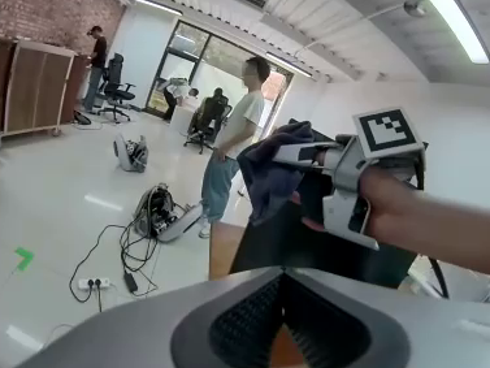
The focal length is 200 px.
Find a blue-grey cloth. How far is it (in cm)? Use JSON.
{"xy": [273, 182], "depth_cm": 25.8}
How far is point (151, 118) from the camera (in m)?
4.33
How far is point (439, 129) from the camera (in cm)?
211.0
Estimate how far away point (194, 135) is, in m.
3.89
